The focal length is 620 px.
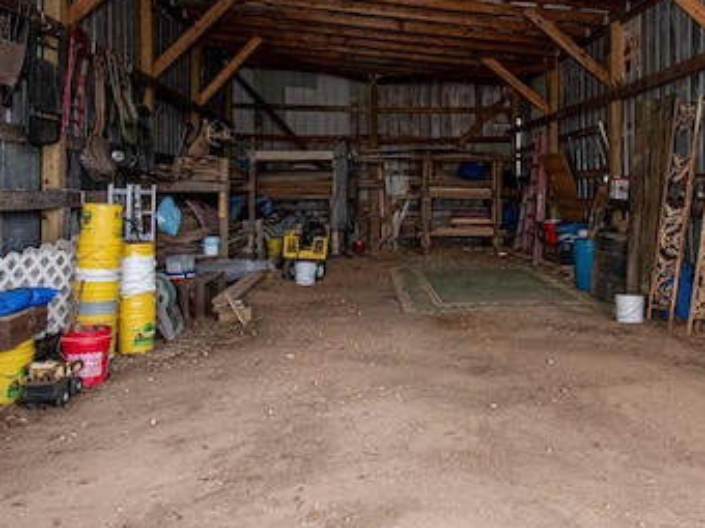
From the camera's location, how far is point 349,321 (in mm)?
6408

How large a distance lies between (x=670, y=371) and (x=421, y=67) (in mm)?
9814

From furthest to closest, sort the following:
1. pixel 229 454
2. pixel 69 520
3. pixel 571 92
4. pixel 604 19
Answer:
pixel 571 92, pixel 604 19, pixel 229 454, pixel 69 520

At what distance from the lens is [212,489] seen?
2935 mm

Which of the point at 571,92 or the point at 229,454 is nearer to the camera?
the point at 229,454

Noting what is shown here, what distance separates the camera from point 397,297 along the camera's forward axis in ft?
25.2

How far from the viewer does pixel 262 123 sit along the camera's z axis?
14.4 meters

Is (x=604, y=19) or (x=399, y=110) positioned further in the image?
(x=399, y=110)

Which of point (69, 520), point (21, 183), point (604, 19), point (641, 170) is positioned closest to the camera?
point (69, 520)

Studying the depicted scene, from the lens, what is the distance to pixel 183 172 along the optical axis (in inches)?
365

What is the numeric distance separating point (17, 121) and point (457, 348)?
13.6 ft

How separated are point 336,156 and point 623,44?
547 cm

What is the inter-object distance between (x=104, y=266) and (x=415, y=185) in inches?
341

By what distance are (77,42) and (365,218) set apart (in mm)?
8138

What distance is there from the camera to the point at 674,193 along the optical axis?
629cm

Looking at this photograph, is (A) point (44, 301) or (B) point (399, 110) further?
(B) point (399, 110)

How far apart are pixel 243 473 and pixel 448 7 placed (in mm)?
7423

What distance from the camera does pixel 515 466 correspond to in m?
2.98

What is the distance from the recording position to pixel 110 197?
6936mm

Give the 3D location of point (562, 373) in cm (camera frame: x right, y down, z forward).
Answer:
(155, 79, 443)

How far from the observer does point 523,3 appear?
840 centimetres

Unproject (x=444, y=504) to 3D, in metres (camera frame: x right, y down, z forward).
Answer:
(0.40, 0.99, 2.66)

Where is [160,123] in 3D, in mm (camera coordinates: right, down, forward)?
(-2811, -2162, 9637)
